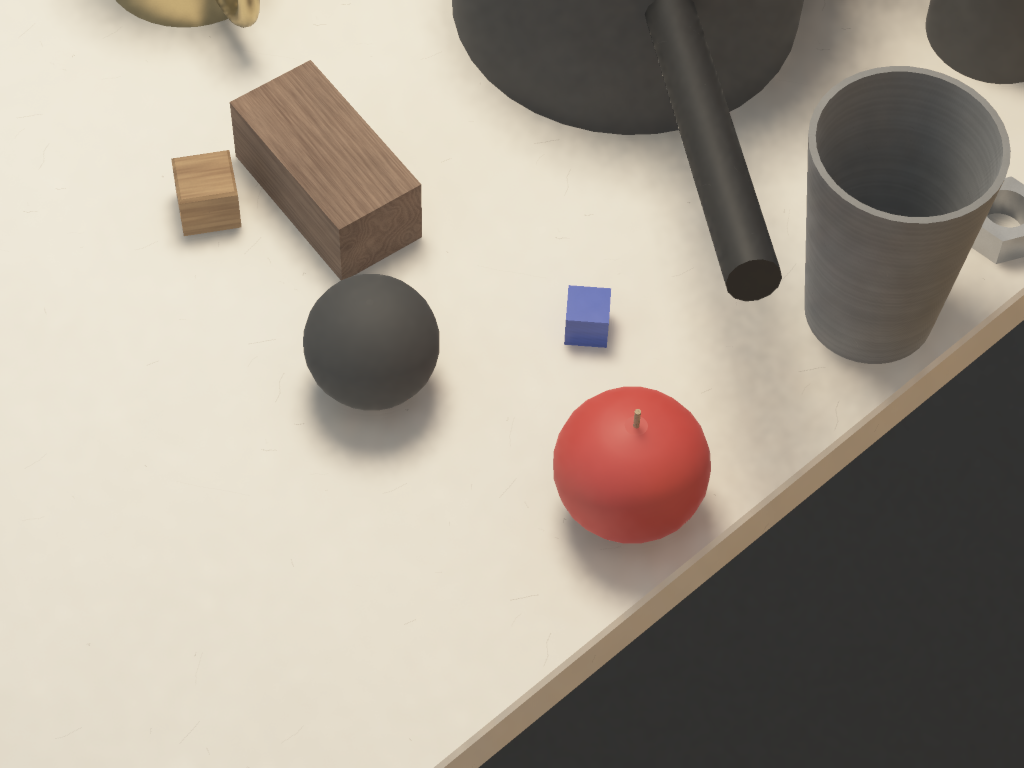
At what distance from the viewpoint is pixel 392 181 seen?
1.075m

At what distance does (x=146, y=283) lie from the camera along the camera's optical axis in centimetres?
108.8

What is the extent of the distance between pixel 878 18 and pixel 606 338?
23.2 cm

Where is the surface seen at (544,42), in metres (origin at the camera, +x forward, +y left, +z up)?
(1.102, -0.014, 0.150)

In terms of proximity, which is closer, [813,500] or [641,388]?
[641,388]

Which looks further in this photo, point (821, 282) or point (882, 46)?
point (882, 46)

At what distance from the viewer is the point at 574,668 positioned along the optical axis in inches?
39.32

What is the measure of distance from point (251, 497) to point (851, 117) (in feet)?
0.956

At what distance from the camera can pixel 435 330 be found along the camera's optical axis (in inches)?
40.59

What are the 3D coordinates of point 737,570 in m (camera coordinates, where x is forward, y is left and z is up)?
(1.928, -0.174, -0.144)

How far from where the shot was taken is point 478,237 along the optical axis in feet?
3.629

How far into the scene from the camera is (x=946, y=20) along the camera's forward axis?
1150 mm

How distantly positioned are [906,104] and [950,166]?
34 mm

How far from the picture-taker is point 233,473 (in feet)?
3.398

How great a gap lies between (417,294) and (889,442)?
1.025 m

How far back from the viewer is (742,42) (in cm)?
110.8
